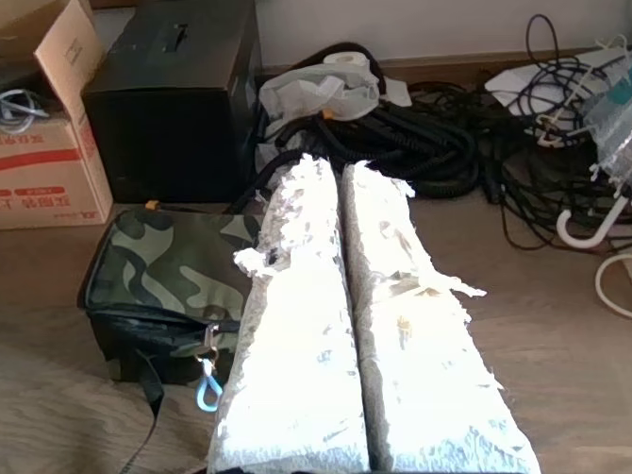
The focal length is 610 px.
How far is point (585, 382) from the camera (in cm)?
83.8
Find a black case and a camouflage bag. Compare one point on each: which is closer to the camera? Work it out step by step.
Black case: pixel (171, 93), depth ≈ 102.3 cm
Camouflage bag: pixel (166, 286), depth ≈ 80.1 cm
Depths: 80.1 < 102.3
Answer: camouflage bag
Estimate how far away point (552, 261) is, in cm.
101.0
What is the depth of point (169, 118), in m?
1.061
